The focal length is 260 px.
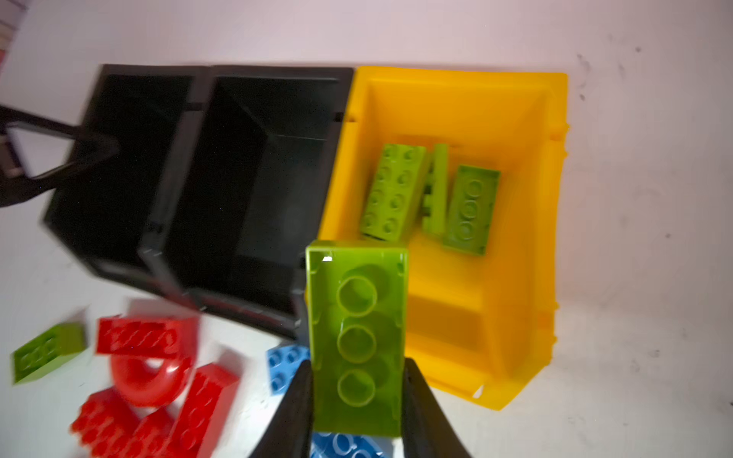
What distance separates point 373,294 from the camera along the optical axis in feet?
0.254

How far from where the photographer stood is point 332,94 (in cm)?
19.5

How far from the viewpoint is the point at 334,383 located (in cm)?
8.6

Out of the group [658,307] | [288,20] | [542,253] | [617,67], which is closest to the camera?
[542,253]

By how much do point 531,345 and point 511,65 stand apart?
0.221m

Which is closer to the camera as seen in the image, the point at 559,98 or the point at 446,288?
the point at 559,98

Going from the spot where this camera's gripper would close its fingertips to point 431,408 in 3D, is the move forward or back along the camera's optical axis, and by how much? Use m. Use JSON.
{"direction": "back", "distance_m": 0.025}

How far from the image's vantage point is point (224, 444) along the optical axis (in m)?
0.218

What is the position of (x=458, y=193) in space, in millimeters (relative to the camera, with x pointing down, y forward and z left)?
(-26, 207, -83)

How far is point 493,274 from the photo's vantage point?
19.3 cm

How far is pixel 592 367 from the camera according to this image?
6.83 inches

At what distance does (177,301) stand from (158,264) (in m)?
0.047

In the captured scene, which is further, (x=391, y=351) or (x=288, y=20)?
(x=288, y=20)

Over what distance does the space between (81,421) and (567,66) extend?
519 mm

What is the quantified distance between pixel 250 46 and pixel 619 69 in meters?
0.361

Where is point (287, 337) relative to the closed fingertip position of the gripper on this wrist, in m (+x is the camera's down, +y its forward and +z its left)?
(0.028, 0.101, 0.051)

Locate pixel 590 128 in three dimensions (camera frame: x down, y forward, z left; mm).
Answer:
(-73, 203, -186)

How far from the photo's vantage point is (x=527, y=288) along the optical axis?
140 mm

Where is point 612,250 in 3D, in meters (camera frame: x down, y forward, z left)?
(0.015, 0.184, -0.184)

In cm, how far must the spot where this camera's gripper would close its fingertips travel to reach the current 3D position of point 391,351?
2.1

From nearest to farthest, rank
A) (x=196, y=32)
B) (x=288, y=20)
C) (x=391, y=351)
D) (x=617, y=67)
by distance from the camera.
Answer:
1. (x=391, y=351)
2. (x=617, y=67)
3. (x=288, y=20)
4. (x=196, y=32)

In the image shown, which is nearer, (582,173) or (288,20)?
(582,173)

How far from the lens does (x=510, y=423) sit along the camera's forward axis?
177 mm

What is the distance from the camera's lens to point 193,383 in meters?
0.214

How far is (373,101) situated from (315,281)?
0.480 feet

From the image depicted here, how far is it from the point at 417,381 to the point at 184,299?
0.210m

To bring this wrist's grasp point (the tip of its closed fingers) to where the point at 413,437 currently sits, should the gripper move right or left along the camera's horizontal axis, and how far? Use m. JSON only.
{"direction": "right", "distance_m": 0.017}
